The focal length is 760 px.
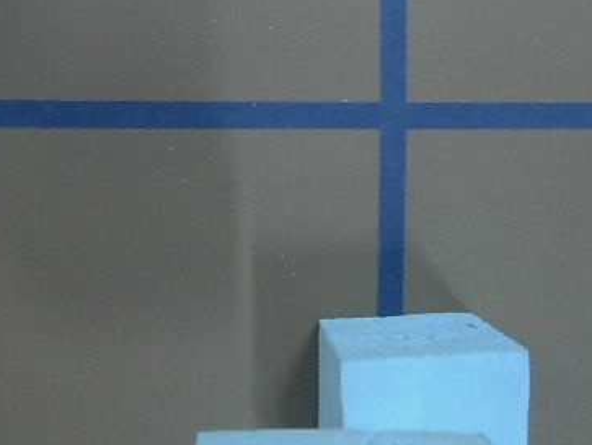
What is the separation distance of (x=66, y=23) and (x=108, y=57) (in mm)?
19

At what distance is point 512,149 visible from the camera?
283 mm

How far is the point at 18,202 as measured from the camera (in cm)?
27.0

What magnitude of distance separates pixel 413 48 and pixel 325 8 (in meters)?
0.04

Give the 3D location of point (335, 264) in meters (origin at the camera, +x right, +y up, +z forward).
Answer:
(0.015, -0.016, 0.281)

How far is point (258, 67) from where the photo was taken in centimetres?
27.2

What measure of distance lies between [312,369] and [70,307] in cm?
9.1

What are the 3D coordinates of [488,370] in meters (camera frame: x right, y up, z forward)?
(0.057, -0.044, 0.227)

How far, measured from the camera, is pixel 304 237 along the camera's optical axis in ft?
0.92

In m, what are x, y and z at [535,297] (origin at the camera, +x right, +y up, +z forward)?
(0.091, -0.028, 0.289)

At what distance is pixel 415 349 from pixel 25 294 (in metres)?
0.14

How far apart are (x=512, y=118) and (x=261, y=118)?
94mm

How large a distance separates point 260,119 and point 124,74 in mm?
51

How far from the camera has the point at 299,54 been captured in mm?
273

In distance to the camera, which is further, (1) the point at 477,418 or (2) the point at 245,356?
(2) the point at 245,356

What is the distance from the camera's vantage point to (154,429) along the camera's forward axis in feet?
0.92

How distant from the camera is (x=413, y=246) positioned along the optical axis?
283 millimetres

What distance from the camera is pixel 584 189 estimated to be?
28.6cm

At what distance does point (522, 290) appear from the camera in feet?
0.94

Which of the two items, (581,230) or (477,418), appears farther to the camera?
(581,230)

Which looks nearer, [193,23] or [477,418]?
[477,418]
